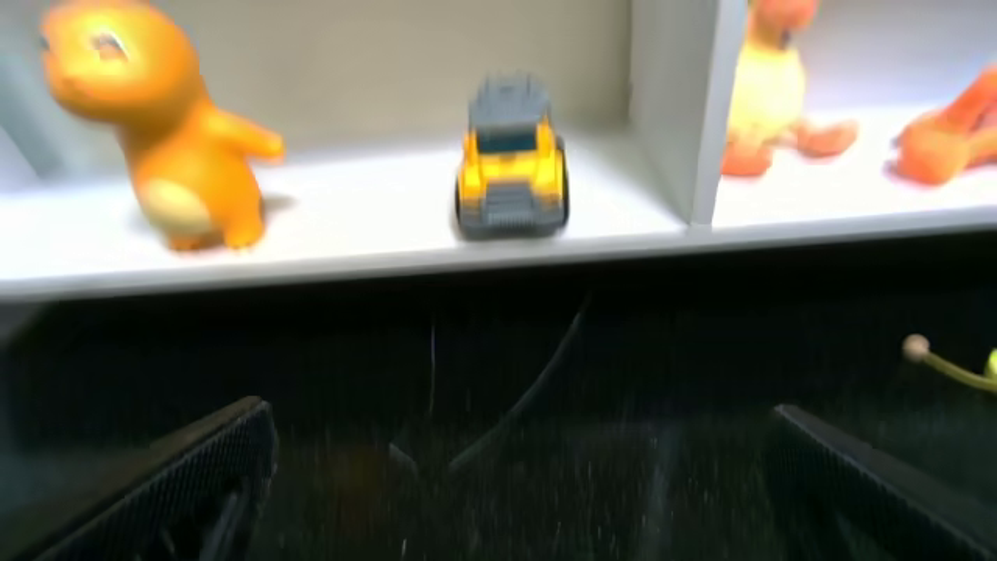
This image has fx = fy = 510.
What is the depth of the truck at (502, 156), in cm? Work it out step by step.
True size ≈ 5.5 cm
Opposite edges: (461, 156), (563, 156)
Apparent size = 563 − 461 = 102 px
Distance from the camera = focal length × true size ÷ apparent size = 510 × 5.5 ÷ 102 = 27.5 cm
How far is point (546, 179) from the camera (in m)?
0.258
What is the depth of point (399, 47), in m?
0.401
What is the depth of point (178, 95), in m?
0.249
